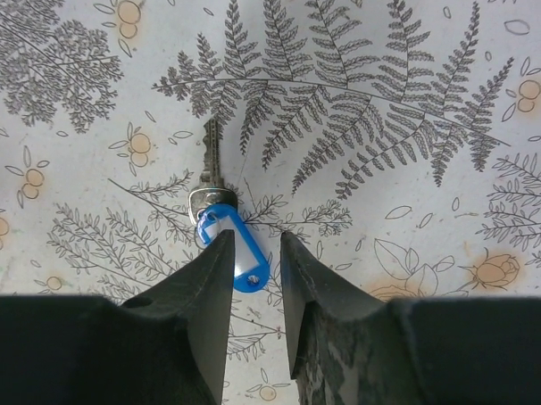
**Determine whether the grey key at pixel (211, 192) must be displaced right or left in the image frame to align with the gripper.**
Right

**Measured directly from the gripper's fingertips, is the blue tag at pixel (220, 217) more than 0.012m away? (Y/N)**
Y

